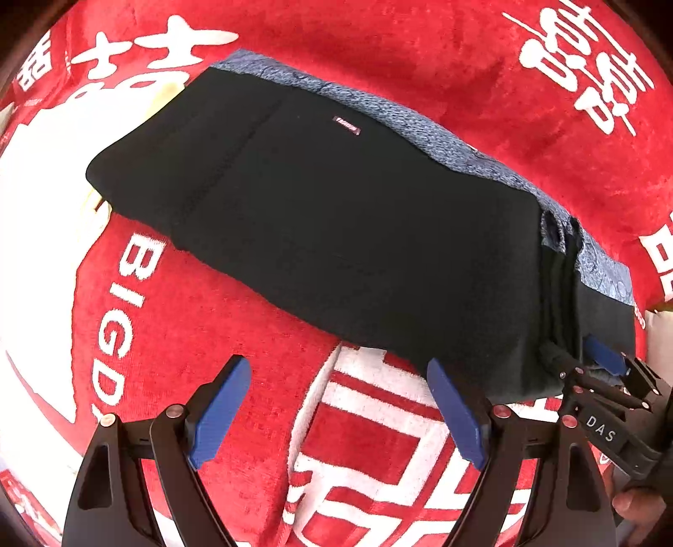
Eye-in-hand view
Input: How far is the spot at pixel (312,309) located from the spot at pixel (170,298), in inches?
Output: Approximately 3.8 inches.
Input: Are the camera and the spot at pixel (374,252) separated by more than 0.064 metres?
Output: yep
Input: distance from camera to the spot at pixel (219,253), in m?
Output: Roughly 0.138 metres.
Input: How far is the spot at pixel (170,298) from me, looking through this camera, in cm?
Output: 14.9 centimetres or so.
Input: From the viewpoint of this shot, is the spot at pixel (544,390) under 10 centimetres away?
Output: nope
